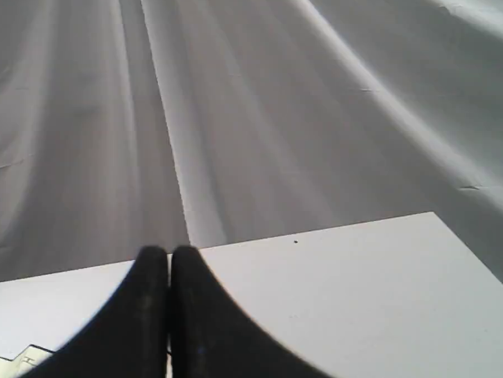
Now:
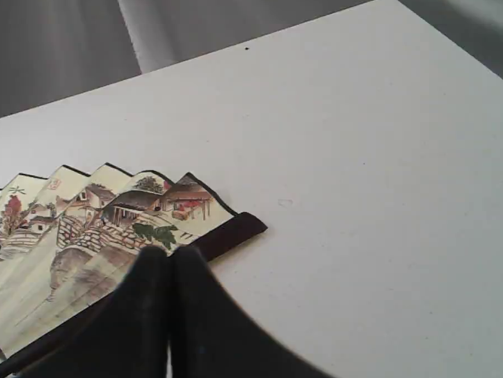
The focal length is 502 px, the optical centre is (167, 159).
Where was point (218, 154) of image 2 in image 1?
hidden
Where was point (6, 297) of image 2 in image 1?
out of view
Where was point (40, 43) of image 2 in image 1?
[97, 188]
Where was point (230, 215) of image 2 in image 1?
out of view
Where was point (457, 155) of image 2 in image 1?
out of view
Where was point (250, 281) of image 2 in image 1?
out of view
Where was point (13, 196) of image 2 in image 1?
hidden
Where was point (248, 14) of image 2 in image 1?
[293, 187]
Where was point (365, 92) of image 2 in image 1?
[409, 312]
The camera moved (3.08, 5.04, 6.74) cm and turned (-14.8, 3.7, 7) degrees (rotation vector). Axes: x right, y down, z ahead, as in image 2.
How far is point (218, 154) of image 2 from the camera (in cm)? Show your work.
In image 1: hidden, so can't triangulate
Depth by eye ≈ 47.0 cm
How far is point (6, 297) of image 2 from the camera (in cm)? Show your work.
In image 1: out of view, so can't triangulate
Depth by eye ≈ 39.1 cm
